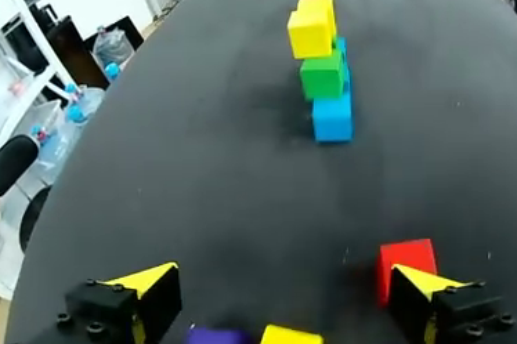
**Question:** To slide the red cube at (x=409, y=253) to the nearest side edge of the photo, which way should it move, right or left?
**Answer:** right

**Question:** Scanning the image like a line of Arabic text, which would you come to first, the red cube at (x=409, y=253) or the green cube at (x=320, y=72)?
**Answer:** the red cube

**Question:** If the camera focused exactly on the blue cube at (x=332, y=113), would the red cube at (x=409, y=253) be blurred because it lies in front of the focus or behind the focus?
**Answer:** in front of the focus

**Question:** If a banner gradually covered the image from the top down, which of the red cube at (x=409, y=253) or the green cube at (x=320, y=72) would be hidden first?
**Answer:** the green cube

